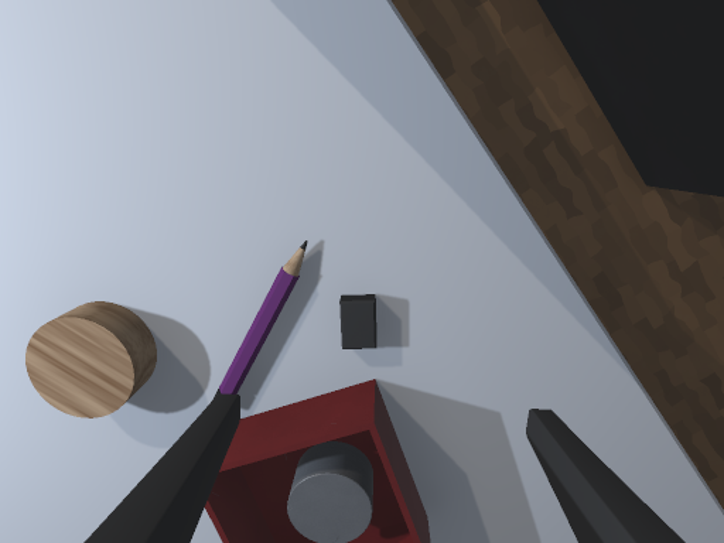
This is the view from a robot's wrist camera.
Operator: Measure the tray at (299, 424) to the block at (358, 321), straight line. (Unit: cm)
Robot: Approximately 6.1 centimeters.
Operator: how far away is the block at (358, 321) from the camera in this shot
(Unit: cm)
Robot: Approximately 23.6 centimeters.
Operator: How far does the camera sit from the pencil at (262, 324) (cm)?
Robot: Approximately 24.2 centimeters.
